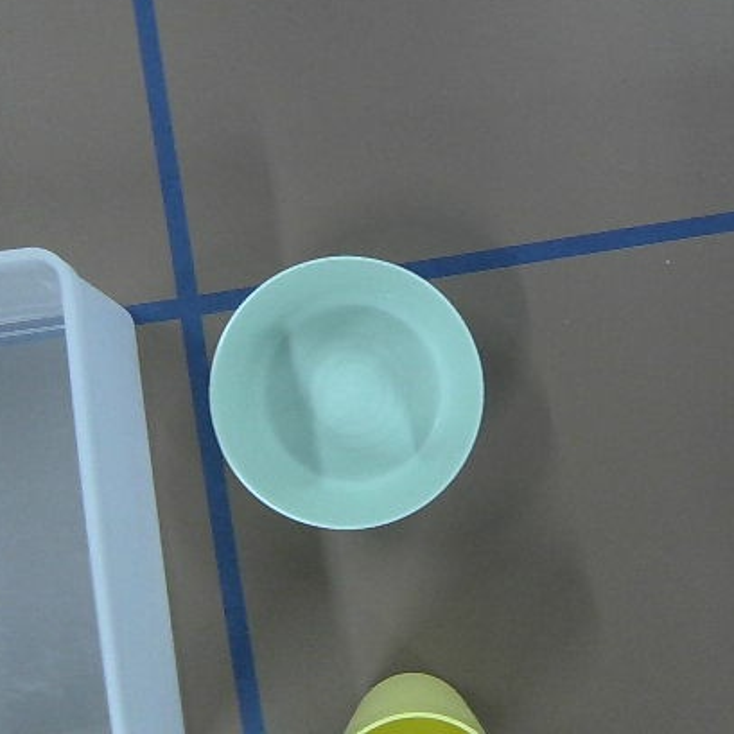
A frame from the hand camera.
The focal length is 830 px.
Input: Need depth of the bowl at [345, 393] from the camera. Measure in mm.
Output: 404 mm.
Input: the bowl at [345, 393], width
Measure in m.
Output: 0.124 m.
